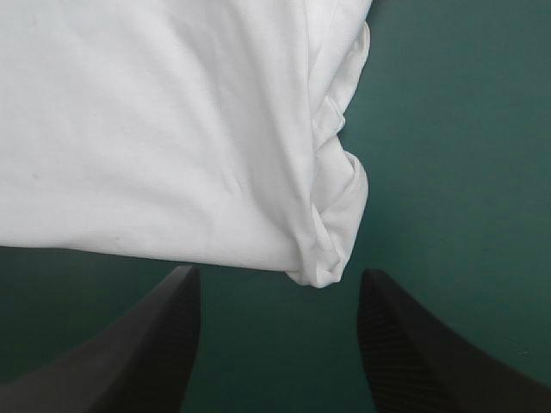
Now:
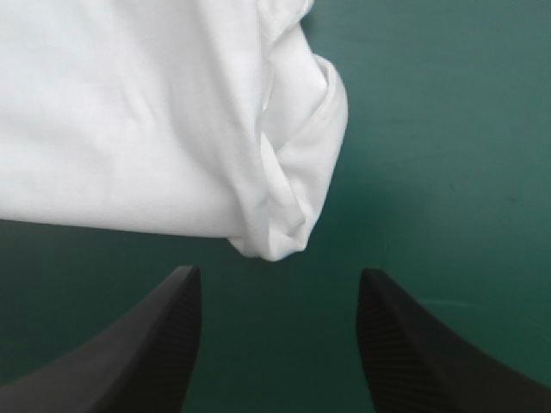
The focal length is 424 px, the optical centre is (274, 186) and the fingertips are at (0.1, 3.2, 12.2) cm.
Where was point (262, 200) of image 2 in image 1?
[313, 246]
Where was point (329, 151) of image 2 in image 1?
[355, 214]
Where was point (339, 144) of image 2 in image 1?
[362, 210]
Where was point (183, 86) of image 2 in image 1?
[262, 173]
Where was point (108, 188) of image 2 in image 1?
[210, 236]
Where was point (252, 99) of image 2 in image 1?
[308, 182]
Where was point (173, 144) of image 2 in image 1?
[254, 208]
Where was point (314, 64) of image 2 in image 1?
[345, 158]
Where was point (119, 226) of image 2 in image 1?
[215, 262]
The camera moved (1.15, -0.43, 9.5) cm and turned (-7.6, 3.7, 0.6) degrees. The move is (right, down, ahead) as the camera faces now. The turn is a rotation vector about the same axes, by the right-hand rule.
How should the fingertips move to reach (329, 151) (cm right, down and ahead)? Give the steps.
In image 1: (355, 214)
Lens distortion: small
Without the rotation = (355, 214) rotated by (7.6, -3.7, -0.6) degrees = (327, 157)
Parallax in y = 157 − 151 = 6 px, too small to triangulate
Depth by eye ≈ 17.3 cm
Right of the camera = (x − centre x) × depth / focal length = (329 − 274) × 17.3 / 424 = 2.2 cm
Down from the camera = (y − centre y) × depth / focal length = (151 − 186) × 17.3 / 424 = -1.4 cm
From the fingertips = (right, down, depth) − fingertips = (2.2, -1.4, 17.3) − (0.1, 3.2, 12.2) = (2.1, -4.6, 5.1) cm
Would closing now pinch that exact spot? no
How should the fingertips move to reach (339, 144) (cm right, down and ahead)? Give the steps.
In image 1: (362, 210)
Lens distortion: small
Without the rotation = (362, 210) rotated by (7.6, -3.7, -0.6) degrees = (334, 153)
Parallax in y = 153 − 144 = 9 px, too small to triangulate
Depth by eye ≈ 17.5 cm
Right of the camera = (x − centre x) × depth / focal length = (339 − 274) × 17.5 / 424 = 2.7 cm
Down from the camera = (y − centre y) × depth / focal length = (144 − 186) × 17.5 / 424 = -1.7 cm
From the fingertips = (right, down, depth) − fingertips = (2.7, -1.7, 17.5) − (0.1, 3.2, 12.2) = (2.6, -4.9, 5.3) cm
Would closing now pinch that exact spot? no
